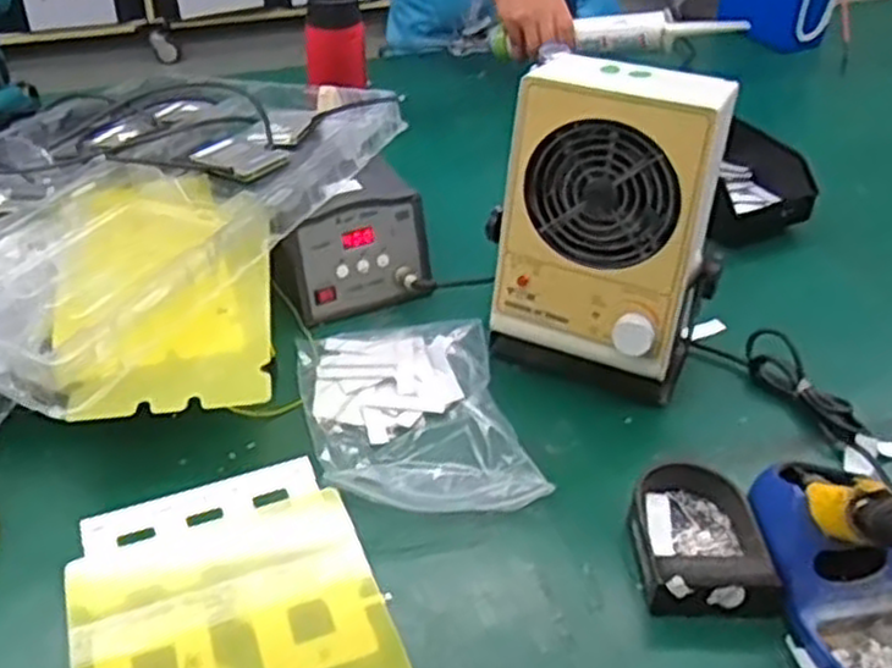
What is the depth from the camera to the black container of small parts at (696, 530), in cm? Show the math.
Edges: (635, 553), (770, 554)
Physical span across the view ≈ 8.7 cm
Span in pixels = √((770 − 635)² + (554 − 553)²) = 135 px
Focal length ≈ 870 px
Distance = focal length × physical span ÷ span in pixels = 870 × 8.7 ÷ 135 = 56.1 cm
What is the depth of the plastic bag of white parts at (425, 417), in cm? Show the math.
Edges: (322, 480), (550, 481)
Physical span across the view ≈ 17.9 cm
Span in pixels = √((550 − 322)² + (481 − 480)²) = 228 px
Distance = focal length × physical span ÷ span in pixels = 870 × 17.9 ÷ 228 = 68.3 cm
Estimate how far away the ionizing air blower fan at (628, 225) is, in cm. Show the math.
Edges: (640, 63), (579, 381)
Physical span across the view ≈ 25.3 cm
Span in pixels = √((640 − 579)² + (381 − 63)²) = 324 px
Distance = focal length × physical span ÷ span in pixels = 870 × 25.3 ÷ 324 = 67.9 cm
